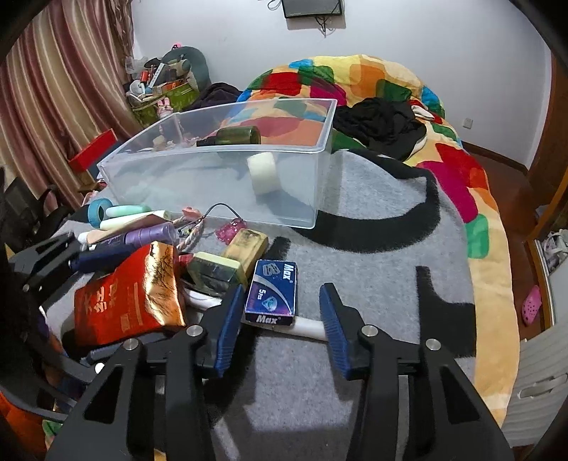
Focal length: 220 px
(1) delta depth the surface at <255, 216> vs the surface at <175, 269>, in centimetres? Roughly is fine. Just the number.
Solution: 6
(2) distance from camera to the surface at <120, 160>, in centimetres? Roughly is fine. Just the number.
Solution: 17
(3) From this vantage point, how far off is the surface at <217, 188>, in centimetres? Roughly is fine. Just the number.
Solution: 17
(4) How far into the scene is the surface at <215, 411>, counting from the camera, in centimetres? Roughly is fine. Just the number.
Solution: 9
